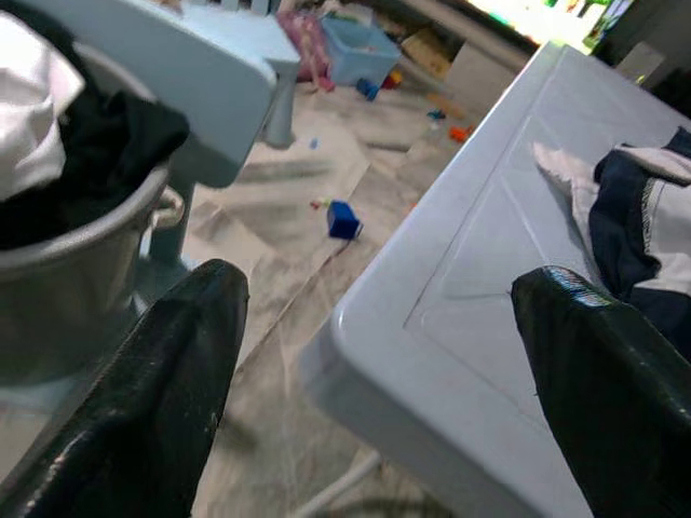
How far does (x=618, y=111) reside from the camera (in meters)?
0.561

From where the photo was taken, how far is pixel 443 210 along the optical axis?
0.815ft

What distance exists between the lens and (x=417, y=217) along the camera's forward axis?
0.236 metres

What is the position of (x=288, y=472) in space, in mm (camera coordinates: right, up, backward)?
(-108, -421, -857)

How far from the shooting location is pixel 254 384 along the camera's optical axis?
36.63 inches

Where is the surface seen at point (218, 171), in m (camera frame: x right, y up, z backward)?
(-0.157, 0.107, -0.550)

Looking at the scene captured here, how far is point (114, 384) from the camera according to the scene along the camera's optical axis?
0.058 m

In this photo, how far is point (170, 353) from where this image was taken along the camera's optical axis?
64mm

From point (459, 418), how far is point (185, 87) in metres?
0.469

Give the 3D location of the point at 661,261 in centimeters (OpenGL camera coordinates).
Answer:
(17.6, -0.3, -24.3)

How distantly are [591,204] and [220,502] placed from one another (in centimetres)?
78.5

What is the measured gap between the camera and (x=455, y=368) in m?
0.181

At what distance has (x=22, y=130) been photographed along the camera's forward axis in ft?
0.969

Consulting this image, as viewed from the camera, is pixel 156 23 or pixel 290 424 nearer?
pixel 156 23

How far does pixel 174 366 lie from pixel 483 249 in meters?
0.203

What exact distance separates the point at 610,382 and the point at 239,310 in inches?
2.82

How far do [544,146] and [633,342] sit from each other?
34.8 cm

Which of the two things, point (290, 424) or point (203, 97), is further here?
point (290, 424)

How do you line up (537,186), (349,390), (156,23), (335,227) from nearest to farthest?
(349,390), (537,186), (156,23), (335,227)

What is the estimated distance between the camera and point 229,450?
84.1cm

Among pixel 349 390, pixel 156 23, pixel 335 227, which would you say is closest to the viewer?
pixel 349 390

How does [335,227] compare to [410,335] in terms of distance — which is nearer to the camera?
[410,335]

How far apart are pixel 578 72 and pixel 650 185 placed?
424 millimetres
